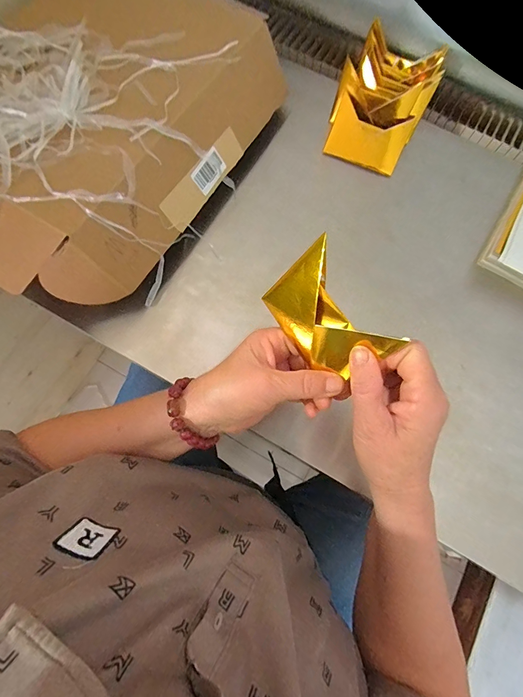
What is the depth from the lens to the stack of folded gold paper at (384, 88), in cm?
46.3
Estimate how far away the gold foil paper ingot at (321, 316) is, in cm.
28.1
